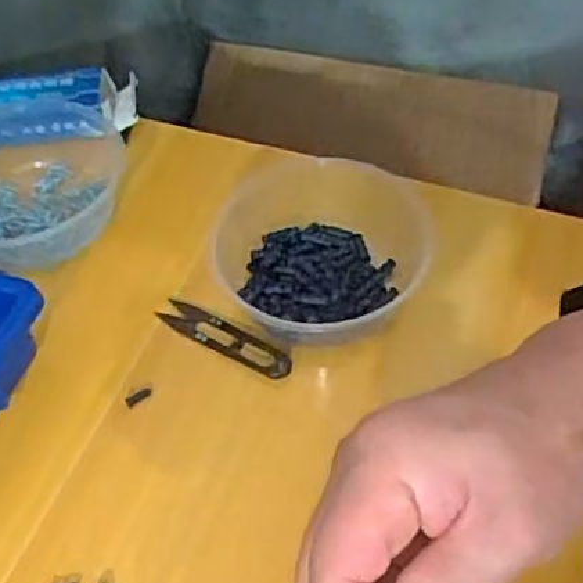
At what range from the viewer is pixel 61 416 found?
1.764 feet

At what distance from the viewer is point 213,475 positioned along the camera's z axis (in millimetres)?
501

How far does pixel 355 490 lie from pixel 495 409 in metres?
0.05

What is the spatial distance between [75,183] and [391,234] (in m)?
0.24

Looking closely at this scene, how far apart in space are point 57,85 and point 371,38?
1.555ft

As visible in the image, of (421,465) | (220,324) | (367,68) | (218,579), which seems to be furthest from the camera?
(367,68)

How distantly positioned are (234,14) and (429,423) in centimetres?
88.7

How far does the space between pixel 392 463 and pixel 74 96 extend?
1.649 feet

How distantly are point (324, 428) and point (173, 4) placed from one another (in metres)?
0.72

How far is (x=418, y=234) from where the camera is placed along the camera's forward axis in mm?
593

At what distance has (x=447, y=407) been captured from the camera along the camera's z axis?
0.905 feet

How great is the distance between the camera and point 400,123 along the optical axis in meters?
1.07

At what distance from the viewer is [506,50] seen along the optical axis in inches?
38.09

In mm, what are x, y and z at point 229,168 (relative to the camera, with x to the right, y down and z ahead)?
(-48, -96, 659)

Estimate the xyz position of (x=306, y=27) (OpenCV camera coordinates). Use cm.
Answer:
(2.0, -33.1, 104.8)

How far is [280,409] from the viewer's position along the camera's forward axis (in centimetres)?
53.2

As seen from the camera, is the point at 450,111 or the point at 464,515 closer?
the point at 464,515

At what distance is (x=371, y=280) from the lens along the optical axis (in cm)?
57.7

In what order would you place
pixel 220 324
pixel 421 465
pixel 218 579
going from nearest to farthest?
pixel 421 465 < pixel 218 579 < pixel 220 324

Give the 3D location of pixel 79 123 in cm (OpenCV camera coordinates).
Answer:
(-16.4, -13.1, 66.5)

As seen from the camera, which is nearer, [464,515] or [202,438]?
[464,515]

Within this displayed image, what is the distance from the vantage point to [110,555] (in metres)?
0.48
